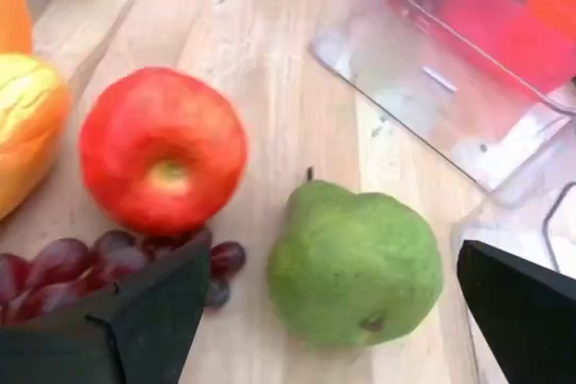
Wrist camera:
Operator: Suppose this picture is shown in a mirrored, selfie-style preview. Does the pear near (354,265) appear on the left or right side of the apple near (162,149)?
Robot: left
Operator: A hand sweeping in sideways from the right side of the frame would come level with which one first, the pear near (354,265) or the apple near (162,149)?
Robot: the pear
